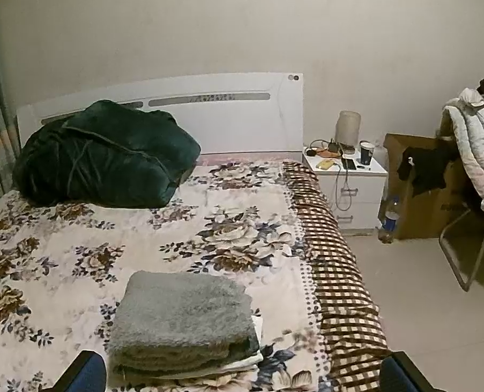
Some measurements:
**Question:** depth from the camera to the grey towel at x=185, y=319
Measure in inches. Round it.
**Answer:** Roughly 26 in.

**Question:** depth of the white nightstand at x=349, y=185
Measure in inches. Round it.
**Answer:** Roughly 72 in.

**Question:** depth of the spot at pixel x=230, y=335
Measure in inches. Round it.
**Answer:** Roughly 25 in.

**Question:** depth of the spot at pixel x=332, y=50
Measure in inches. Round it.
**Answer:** Roughly 70 in.

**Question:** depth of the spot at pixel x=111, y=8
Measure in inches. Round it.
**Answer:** Roughly 64 in.

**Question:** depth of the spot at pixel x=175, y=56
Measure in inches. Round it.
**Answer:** Roughly 70 in.

